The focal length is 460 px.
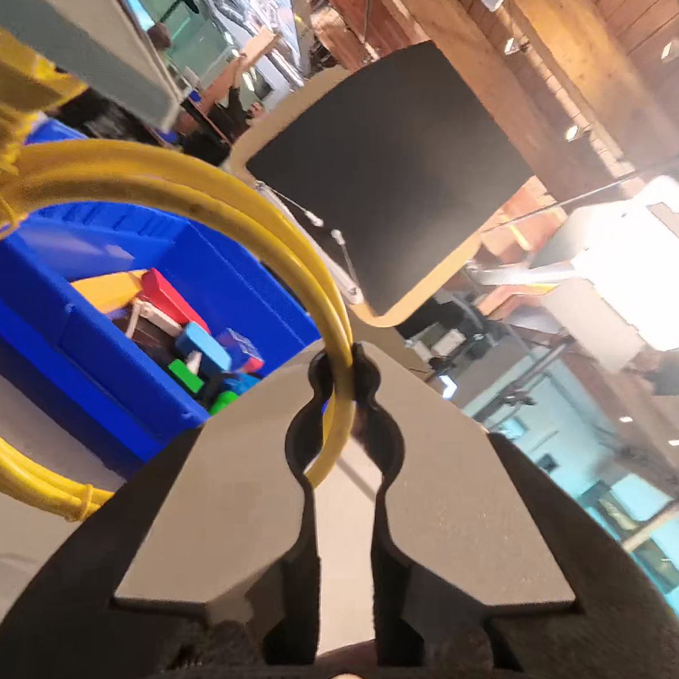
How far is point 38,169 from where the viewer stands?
0.319 feet

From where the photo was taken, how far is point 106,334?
0.232 metres

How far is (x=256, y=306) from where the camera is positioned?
0.513 m

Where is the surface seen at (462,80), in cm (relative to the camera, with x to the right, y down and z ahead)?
(20.6, -42.4, 82.1)

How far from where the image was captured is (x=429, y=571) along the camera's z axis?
0.065 metres

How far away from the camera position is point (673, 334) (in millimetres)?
675

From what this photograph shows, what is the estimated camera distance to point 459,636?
56 mm

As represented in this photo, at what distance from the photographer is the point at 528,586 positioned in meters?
0.063

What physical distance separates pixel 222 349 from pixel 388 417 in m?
0.371

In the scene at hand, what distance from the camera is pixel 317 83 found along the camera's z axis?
2.299 feet

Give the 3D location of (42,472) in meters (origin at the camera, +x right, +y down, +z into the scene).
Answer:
(-0.087, 0.040, 0.133)

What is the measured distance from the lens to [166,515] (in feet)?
0.244

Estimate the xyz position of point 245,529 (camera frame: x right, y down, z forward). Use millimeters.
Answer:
(-15, 31, 72)
